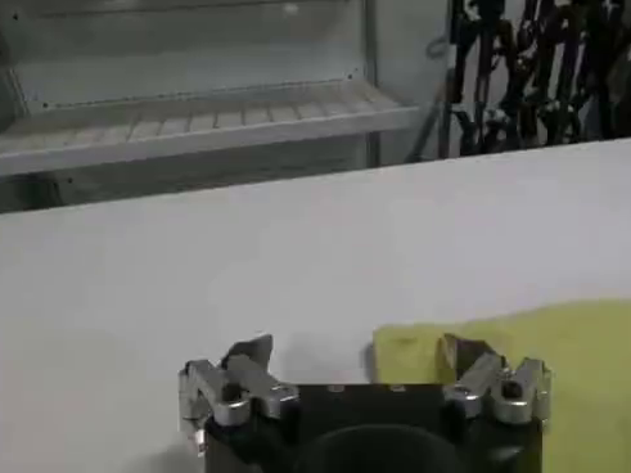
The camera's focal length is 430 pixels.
[request] Which is at less depth: pixel (372, 261) or pixel (327, 163)?
[reply] Pixel (372, 261) sits closer.
[request] How far is pixel (553, 377) to pixel (372, 261)?
[reply] My estimate is 13.6 centimeters.
[request] Estimate how far from the lens pixel (145, 193) is.
[reply] Looks like 121.4 centimeters.
[request] Give the depth of pixel (370, 174) relative to the camera.
[reply] Its depth is about 43.8 centimeters.
